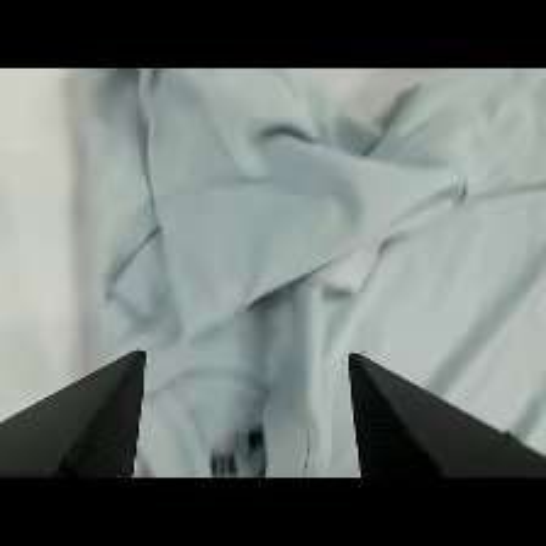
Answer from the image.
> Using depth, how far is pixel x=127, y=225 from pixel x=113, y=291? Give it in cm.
3.2 cm
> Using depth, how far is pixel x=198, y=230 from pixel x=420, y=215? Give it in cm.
13.5 cm
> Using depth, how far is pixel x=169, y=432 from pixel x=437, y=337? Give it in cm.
17.8 cm
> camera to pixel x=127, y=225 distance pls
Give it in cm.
26.2 cm
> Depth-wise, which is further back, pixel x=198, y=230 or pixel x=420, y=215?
Pixel x=420, y=215
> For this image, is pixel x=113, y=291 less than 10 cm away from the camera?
Nope
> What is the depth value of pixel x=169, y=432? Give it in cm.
30.8 cm
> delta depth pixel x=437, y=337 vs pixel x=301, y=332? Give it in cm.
5.1 cm
